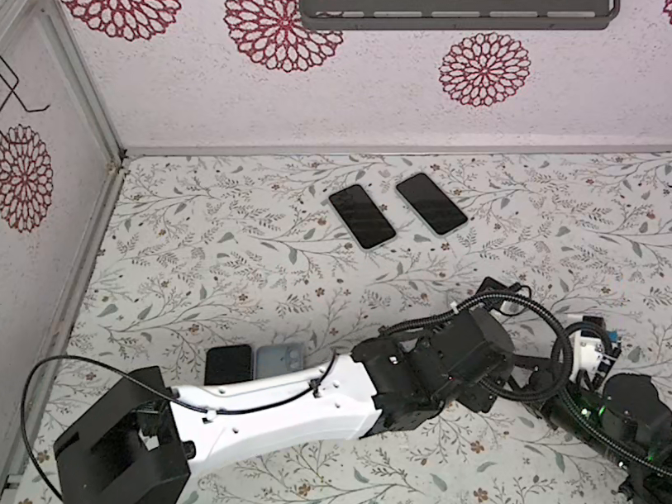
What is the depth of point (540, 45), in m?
1.105
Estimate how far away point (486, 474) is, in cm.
84.9
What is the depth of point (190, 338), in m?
0.978
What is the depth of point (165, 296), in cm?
102.6
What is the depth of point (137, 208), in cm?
114.8
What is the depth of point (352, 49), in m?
1.108
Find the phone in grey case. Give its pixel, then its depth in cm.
(368, 224), 111.9 cm
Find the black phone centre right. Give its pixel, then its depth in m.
(431, 202), 1.146 m
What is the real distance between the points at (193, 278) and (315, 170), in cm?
31.5
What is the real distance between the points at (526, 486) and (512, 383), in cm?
16.5
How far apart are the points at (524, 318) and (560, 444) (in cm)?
20.4
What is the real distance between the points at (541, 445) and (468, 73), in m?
0.660
